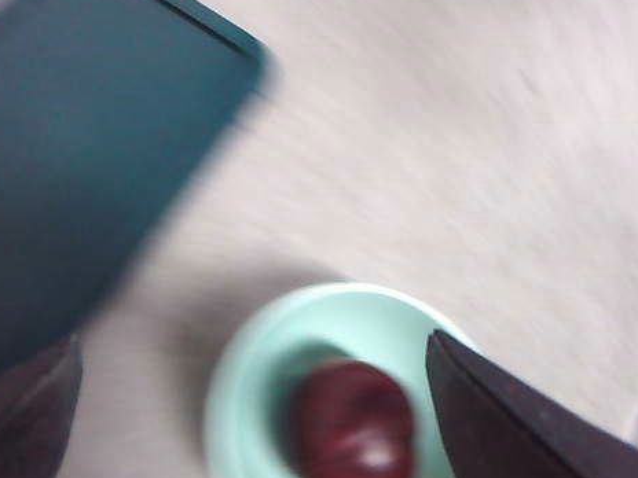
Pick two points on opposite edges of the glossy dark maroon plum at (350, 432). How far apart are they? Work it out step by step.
Real size ≈ 5.1 cm
Edge pixels: (289, 434), (413, 431)
Size in the image = √((413 - 289)² + (434 - 431)²) = 124 px
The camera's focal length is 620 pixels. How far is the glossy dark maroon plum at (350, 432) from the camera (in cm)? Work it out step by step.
Depth = focal length × real size / size in the image = 620 × 5.1 / 124 = 25.5 cm
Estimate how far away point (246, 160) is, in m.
0.351
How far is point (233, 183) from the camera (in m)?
0.344
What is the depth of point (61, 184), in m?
0.330
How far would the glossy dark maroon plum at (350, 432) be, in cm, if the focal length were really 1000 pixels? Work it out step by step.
Depth = focal length × real size / size in the image = 1000 × 5.1 / 124 = 41.1 cm
